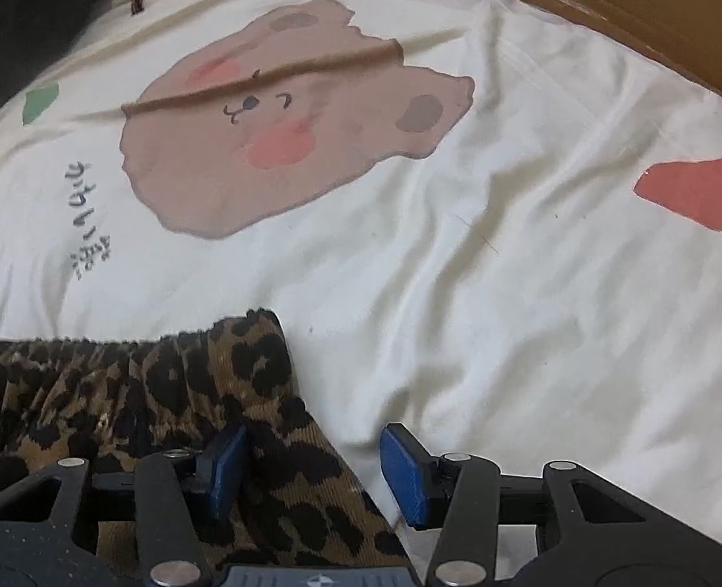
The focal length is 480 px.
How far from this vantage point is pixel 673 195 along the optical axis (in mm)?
200

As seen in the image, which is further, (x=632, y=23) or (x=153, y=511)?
(x=632, y=23)

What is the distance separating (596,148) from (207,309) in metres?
0.205

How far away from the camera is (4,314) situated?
0.714 feet

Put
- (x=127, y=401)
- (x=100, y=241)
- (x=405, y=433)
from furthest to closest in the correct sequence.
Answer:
(x=100, y=241) > (x=127, y=401) > (x=405, y=433)

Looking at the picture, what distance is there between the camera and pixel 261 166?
0.238 metres

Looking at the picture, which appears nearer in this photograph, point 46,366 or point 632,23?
point 46,366

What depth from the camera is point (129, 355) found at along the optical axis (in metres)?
0.165

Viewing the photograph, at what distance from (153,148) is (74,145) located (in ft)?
0.269

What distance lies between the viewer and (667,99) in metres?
0.238

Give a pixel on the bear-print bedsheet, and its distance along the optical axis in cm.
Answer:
[523, 280], 18.5 cm

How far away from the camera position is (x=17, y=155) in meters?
0.304

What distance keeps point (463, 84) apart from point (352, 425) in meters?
0.197

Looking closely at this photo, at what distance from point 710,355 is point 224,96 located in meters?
0.296

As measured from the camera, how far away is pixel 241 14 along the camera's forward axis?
1.108ft

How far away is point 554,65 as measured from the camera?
10.17 inches

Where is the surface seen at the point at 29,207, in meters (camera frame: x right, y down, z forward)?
(-0.219, -0.060, 0.262)

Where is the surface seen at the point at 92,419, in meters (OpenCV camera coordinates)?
(-0.096, 0.045, 0.150)
